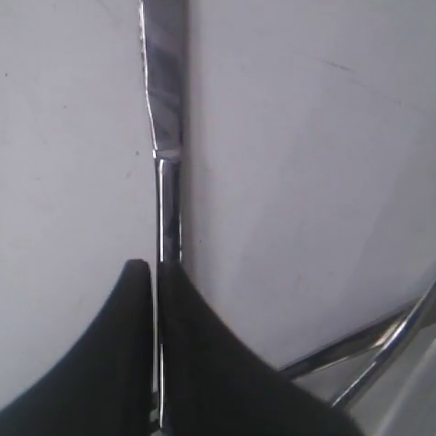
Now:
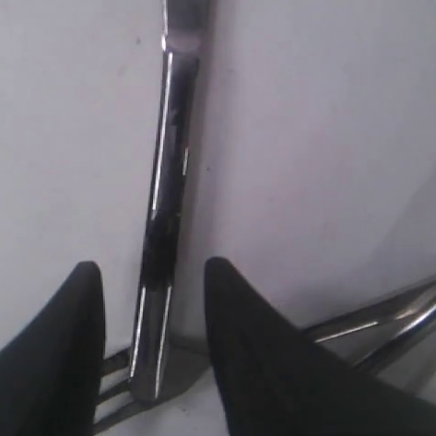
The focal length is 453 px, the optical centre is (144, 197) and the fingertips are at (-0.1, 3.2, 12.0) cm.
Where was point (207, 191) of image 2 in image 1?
[202, 259]
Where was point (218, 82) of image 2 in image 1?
[198, 177]
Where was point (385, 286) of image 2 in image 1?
[354, 321]
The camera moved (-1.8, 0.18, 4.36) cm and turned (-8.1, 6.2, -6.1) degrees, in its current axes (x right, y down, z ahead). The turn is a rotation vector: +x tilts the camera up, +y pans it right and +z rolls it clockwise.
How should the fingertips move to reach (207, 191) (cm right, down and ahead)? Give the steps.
In image 1: (202, 259)
Lens distortion: small
Corrected for the turn = (202, 259) rotated by (8.1, -6.2, 6.1) degrees = (149, 198)
Disparity in x = 149 − 207 = -58 px
Pixels from centre = 149 − 144 = 5 px
Depth = (focal length × move right − pixels from centre × move ahead) / disparity = (453 × (-1.8) − 5 × 4.36) / (-58) = (-815.4 − 21.8) / (-58) = -837.2 / (-58) = 14.4 cm
Right of the camera = (x − centre x) × depth / focal length = (207 − 144) × 14.4 / 453 = 2.0 cm
Down from the camera = (y − centre y) × depth / focal length = (191 − 197) × 14.4 / 453 = -0.2 cm
From the fingertips = (right, down, depth) − fingertips = (2.0, -0.2, 14.4) − (-0.1, 3.2, 12.0) = (2.1, -3.4, 2.4) cm
Between the fingers? no
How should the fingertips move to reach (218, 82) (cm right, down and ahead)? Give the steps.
In image 1: (198, 177)
Lens distortion: small
Corrected for the turn = (198, 177) rotated by (8.1, -6.2, 6.1) degrees = (154, 116)
Disparity in x = 154 − 218 = -64 px
Pixels from centre = 154 − 144 = 10 px
Depth = (focal length × move right − pixels from centre × move ahead) / disparity = (453 × (-1.8) − 10 × 4.36) / (-64) = (-815.4 − 43.6) / (-64) = -859 / (-64) = 13.4 cm
Right of the camera = (x − centre x) × depth / focal length = (218 − 144) × 13.4 / 453 = 2.2 cm
Down from the camera = (y − centre y) × depth / focal length = (82 − 197) × 13.4 / 453 = -3.4 cm
From the fingertips = (right, down, depth) − fingertips = (2.2, -3.4, 13.4) − (-0.1, 3.2, 12.0) = (2.3, -6.6, 1.4) cm
Between the fingers? no
